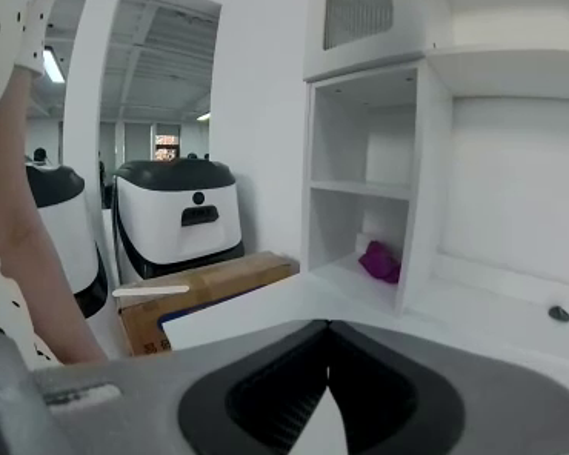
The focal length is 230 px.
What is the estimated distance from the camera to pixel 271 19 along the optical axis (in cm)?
94.5

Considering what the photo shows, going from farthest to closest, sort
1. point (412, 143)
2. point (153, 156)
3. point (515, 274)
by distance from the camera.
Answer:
1. point (153, 156)
2. point (412, 143)
3. point (515, 274)

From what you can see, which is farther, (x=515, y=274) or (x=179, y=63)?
(x=179, y=63)

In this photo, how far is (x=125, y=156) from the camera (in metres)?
5.272

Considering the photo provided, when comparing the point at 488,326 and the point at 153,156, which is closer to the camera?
the point at 488,326

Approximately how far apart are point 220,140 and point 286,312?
1376mm

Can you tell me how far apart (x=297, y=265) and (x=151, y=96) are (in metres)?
5.000

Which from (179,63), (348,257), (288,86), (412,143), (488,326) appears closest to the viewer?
(488,326)

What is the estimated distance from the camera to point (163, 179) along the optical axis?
34.75 inches

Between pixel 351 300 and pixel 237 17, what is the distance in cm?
177.4

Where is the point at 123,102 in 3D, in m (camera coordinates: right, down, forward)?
(-3.412, -2.440, 4.090)

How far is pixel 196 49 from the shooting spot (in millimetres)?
2507

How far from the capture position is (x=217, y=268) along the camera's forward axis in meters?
0.870

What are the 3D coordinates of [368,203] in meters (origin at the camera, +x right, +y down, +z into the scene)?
(0.265, -0.074, 0.706)

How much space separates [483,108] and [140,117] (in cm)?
624.5

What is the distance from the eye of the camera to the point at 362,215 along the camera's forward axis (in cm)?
72.9

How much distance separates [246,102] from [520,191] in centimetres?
128.7

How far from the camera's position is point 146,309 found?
642 millimetres

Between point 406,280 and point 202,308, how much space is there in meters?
0.625

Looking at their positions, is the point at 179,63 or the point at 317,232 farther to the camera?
the point at 179,63

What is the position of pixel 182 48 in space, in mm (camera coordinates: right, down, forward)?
(-1387, -2185, 2420)

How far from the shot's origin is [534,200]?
0.337 metres

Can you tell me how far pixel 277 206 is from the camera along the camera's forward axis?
1.091 metres
